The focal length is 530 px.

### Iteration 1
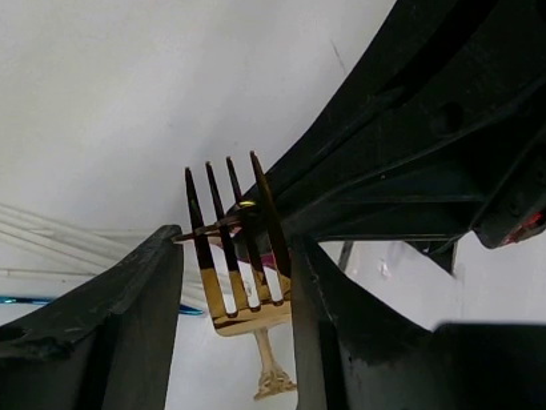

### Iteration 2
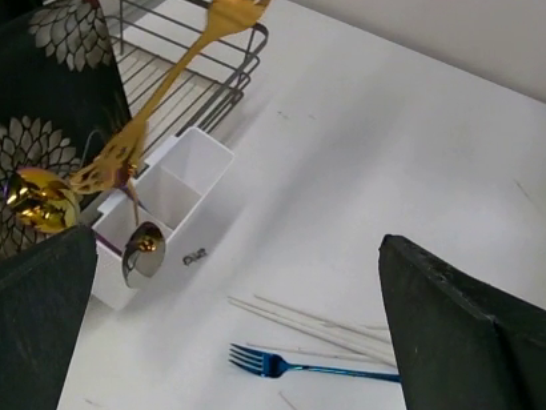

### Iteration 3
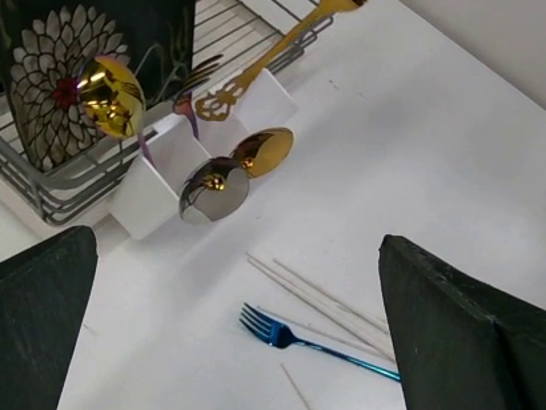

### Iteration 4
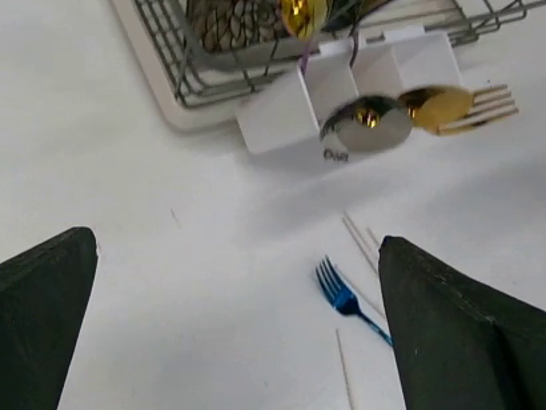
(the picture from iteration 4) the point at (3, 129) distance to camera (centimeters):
38.9
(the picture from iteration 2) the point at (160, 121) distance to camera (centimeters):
64.0
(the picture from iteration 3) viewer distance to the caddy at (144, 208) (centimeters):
39.4
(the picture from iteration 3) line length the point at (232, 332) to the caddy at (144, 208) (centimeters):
14.2
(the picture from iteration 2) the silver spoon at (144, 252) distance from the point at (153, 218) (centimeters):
10.7
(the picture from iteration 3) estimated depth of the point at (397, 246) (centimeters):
13.4
